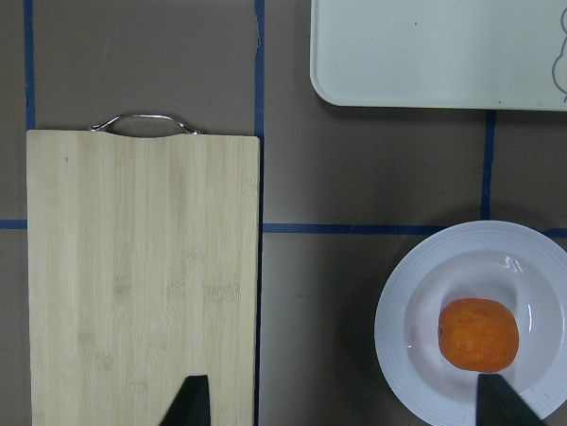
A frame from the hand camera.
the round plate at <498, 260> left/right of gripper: right
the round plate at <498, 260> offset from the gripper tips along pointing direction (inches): 12
